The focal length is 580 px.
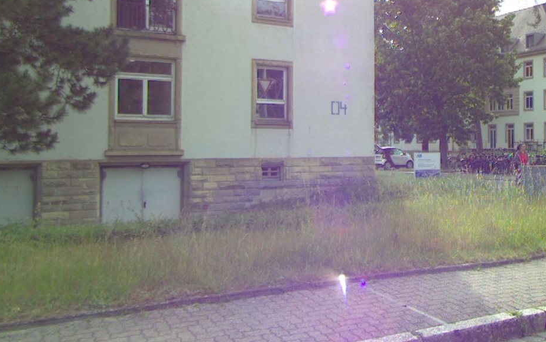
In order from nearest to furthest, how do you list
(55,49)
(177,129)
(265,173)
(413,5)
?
(55,49) → (177,129) → (265,173) → (413,5)

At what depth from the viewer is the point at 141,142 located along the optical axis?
728 inches

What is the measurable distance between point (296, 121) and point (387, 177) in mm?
3738

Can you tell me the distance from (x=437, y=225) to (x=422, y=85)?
25.7 meters

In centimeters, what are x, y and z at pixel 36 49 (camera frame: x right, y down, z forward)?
(-461, -233, 1203)

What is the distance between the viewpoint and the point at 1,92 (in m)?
9.94

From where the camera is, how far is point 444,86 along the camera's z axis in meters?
32.5

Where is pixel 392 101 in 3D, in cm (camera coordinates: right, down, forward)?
(728, -404, 3445)

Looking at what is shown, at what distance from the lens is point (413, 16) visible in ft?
116

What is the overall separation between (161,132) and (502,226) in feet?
41.4

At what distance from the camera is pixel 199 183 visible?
19.2 m

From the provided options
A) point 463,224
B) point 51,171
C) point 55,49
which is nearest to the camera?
point 463,224

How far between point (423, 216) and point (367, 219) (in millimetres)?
1030

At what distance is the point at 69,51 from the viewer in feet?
38.4

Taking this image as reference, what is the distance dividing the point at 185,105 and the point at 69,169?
3844 millimetres

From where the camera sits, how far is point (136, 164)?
18867 millimetres

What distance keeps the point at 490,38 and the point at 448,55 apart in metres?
4.97

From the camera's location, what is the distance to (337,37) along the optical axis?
21.1 m

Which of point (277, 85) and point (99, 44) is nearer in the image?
point (99, 44)

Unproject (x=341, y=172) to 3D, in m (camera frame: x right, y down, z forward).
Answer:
(2.52, 0.05, 21.21)

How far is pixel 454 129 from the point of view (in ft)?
112

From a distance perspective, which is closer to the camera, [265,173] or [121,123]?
[121,123]

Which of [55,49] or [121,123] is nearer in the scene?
[55,49]
